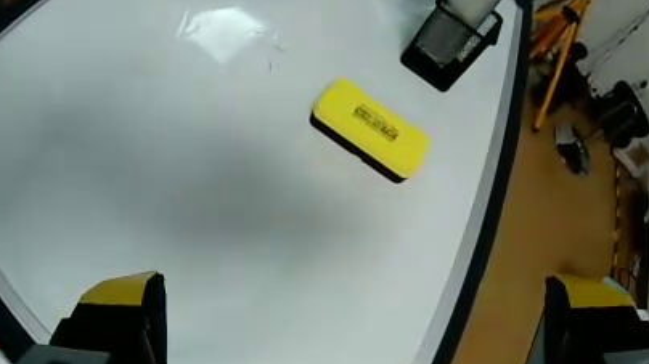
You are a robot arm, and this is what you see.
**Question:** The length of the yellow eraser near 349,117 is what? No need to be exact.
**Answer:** Around 111 mm long.

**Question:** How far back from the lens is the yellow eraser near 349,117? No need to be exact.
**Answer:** Roughly 308 mm from the viewpoint.

